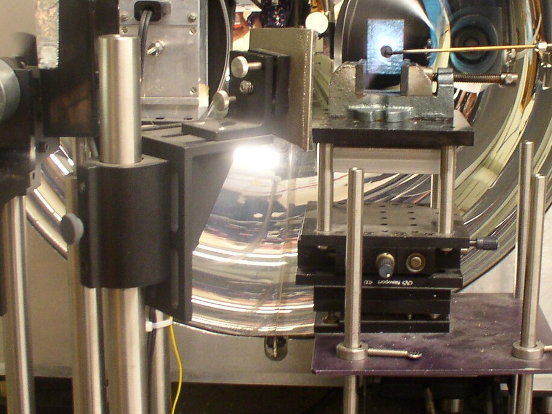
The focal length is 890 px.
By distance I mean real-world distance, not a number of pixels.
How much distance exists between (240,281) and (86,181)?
639 mm

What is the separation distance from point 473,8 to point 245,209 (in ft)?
1.61

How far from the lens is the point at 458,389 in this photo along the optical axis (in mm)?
1228

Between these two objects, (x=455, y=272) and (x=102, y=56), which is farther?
(x=455, y=272)

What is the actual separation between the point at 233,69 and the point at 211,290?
20.1 inches

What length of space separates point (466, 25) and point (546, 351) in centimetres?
55

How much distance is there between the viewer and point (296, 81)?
0.89 meters

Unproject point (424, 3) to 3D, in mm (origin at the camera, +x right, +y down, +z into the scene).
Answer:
(233, -320, 1374)

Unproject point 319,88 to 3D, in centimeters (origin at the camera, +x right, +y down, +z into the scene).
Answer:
(7, -19, 141)

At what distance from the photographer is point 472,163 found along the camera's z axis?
1.41 m

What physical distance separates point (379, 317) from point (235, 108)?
1.38 ft

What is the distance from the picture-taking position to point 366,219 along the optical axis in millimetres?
1256

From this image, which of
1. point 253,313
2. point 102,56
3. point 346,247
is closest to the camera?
point 102,56

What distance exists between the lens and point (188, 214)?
0.80 meters

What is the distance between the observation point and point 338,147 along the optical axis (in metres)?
1.17

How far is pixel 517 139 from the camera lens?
136 centimetres

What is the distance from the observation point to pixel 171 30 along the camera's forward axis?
3.00 feet

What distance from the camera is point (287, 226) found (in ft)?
4.79

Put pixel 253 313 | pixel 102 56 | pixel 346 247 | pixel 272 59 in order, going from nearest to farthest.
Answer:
pixel 102 56, pixel 272 59, pixel 346 247, pixel 253 313

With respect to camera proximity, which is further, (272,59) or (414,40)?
(414,40)

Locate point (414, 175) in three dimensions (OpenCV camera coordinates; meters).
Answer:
(0.23, -0.05, 1.45)

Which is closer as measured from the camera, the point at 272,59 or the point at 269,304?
the point at 272,59

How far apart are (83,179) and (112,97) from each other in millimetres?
75
